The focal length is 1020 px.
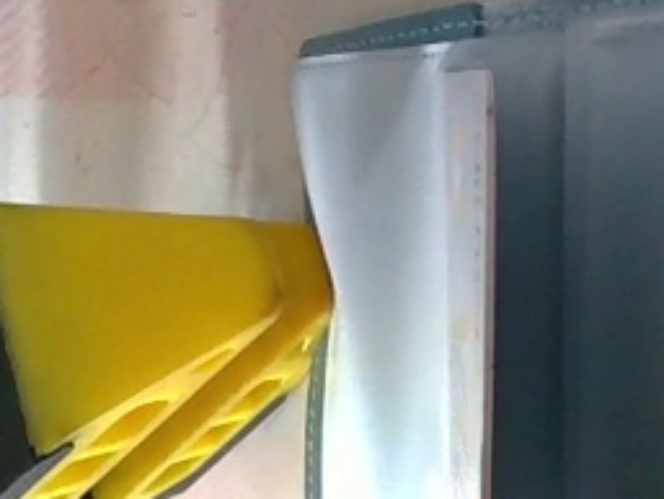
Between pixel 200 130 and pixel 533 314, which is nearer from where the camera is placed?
pixel 533 314

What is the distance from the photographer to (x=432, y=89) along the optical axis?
0.128m

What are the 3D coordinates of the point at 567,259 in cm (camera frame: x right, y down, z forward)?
(2.6, 0.1, 11.0)

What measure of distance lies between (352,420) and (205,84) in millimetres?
103

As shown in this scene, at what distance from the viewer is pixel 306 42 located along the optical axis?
0.586ft

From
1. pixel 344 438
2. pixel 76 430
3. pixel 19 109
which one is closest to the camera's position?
pixel 76 430

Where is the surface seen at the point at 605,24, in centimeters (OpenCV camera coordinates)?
(2.8, -2.3, 10.2)

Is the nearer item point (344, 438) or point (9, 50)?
point (344, 438)

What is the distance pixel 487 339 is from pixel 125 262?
0.058m

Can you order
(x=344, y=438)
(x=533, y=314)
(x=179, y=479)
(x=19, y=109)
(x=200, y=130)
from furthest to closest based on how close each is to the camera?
(x=19, y=109) → (x=200, y=130) → (x=179, y=479) → (x=344, y=438) → (x=533, y=314)

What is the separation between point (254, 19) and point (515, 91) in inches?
3.97

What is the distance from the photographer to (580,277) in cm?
10.8

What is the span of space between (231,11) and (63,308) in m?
0.094

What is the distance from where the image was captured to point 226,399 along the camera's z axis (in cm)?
17.1

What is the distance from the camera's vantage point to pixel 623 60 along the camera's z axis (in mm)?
99

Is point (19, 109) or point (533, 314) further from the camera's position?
point (19, 109)

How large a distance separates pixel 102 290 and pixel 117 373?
0.011 metres

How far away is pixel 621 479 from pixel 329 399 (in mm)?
68

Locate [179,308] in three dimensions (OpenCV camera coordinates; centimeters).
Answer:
(-2.1, 0.8, 14.6)

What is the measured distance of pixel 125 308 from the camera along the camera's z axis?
14.4 cm

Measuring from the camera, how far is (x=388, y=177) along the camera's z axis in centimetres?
14.0

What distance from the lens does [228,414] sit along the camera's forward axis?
181 mm

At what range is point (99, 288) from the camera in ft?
0.471
